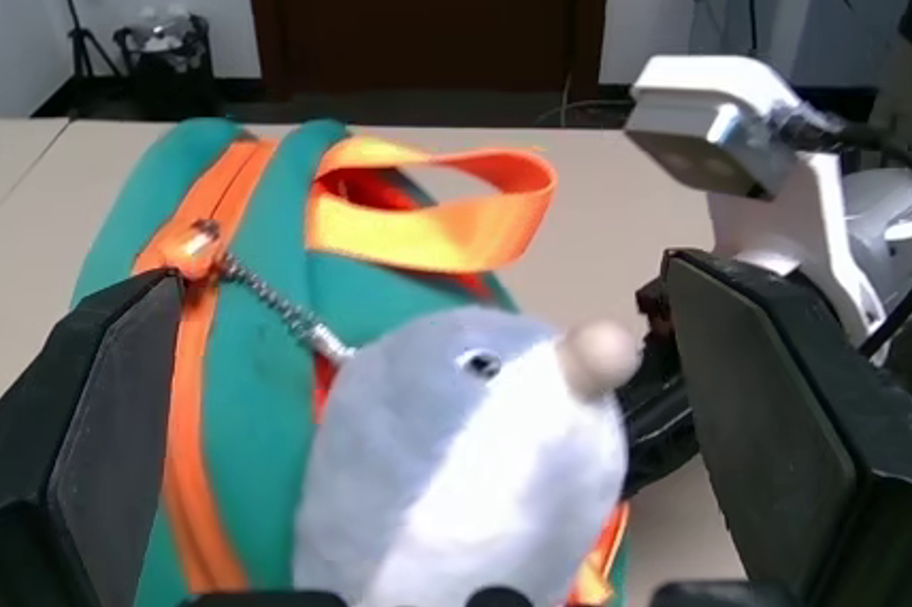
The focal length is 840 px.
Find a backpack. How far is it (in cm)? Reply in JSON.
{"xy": [316, 209], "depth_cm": 22.8}
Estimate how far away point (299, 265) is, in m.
0.21
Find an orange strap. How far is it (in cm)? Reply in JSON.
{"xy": [474, 233], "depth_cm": 22.5}
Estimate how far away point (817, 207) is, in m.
0.26
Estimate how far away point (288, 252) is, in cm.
21.2
